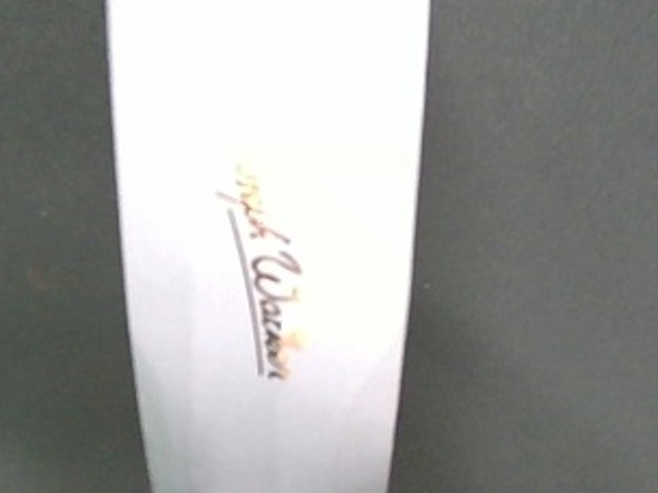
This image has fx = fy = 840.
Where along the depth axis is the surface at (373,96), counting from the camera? 10.5 cm
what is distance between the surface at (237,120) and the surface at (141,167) 1.4 cm
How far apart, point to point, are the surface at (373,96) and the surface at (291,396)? 4.1 cm
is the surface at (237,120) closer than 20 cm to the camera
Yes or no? yes
